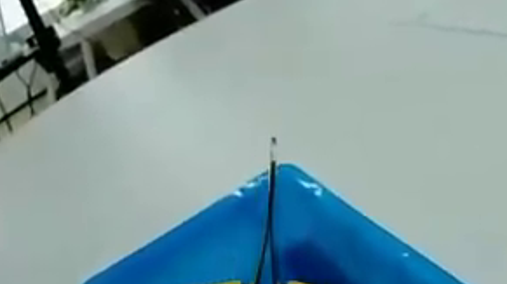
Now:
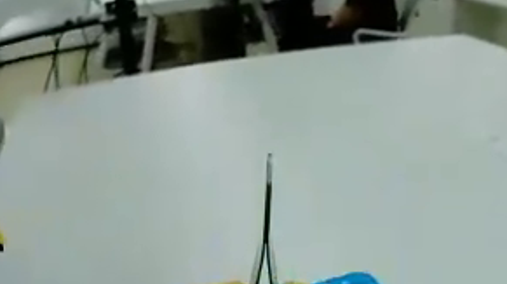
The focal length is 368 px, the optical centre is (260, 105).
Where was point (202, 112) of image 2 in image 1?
[142, 94]
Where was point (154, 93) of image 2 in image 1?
[98, 95]
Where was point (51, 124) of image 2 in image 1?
[11, 164]
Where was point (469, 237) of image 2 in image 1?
[429, 103]
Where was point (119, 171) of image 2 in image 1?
[77, 175]
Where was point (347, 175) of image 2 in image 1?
[288, 92]
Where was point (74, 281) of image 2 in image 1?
out of view
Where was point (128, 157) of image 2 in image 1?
[82, 160]
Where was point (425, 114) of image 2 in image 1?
[354, 16]
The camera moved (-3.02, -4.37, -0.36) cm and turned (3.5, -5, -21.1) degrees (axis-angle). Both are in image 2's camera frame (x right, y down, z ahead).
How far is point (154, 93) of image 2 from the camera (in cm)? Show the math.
In image 1: (98, 95)
Lens distortion: too large to triangulate
Estimated depth: about 57.5 cm
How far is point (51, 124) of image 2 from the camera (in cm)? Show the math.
In image 1: (11, 164)
Lens distortion: too large to triangulate
Estimated depth: about 47.4 cm
